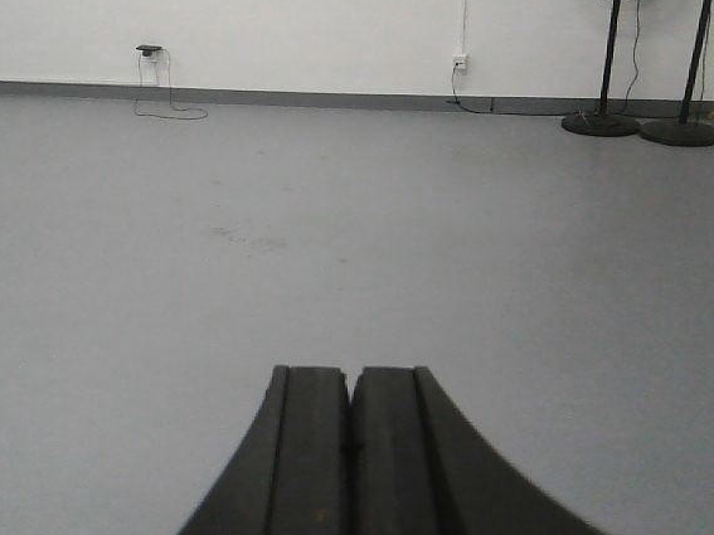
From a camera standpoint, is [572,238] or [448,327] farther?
[572,238]

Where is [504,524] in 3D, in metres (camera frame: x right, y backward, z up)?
(0.021, -0.090, -0.036)

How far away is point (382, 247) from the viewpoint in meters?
2.21

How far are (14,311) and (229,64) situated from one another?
2.64 metres

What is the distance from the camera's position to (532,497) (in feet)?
0.32

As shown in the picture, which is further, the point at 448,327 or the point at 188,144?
the point at 188,144

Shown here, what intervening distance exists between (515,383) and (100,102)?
3764mm

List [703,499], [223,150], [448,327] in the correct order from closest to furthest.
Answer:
[703,499] → [448,327] → [223,150]

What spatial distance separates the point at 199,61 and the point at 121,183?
1579mm

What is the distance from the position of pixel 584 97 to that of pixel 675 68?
0.47 m

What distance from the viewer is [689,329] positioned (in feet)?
5.60

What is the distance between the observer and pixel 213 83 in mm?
4161

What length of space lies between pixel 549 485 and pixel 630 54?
2929 millimetres

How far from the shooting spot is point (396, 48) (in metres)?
3.77

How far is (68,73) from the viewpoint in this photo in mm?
4386

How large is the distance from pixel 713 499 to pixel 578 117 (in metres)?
2.69

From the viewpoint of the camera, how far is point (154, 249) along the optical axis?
2238 millimetres

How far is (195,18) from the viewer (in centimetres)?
397.4

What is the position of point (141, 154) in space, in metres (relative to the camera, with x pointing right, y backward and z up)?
(-1.125, -3.245, 0.593)

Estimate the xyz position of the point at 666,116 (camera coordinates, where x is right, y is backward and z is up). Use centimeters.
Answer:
(174.5, -352.9, 85.4)

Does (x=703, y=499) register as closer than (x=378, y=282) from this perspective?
Yes

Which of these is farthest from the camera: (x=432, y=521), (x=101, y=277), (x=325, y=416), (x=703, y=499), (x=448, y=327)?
(x=101, y=277)

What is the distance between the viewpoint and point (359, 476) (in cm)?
10.8
